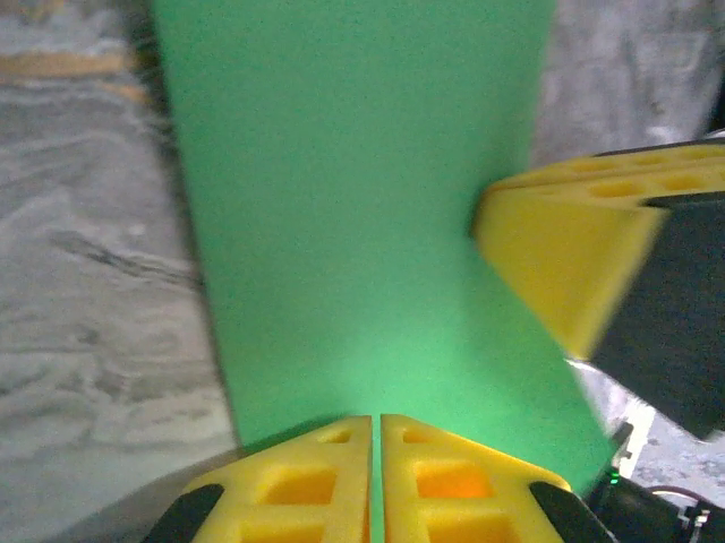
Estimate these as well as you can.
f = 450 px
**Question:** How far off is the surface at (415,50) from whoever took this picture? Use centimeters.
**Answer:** 8.2 centimeters

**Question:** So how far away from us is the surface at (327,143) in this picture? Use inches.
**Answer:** 2.9 inches

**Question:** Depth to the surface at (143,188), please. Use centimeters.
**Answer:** 5.5 centimeters

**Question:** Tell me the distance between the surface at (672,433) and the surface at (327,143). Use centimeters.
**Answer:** 73.9 centimeters

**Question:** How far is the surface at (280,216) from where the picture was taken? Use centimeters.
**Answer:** 7.1 centimeters

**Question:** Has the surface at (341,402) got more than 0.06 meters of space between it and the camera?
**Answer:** yes

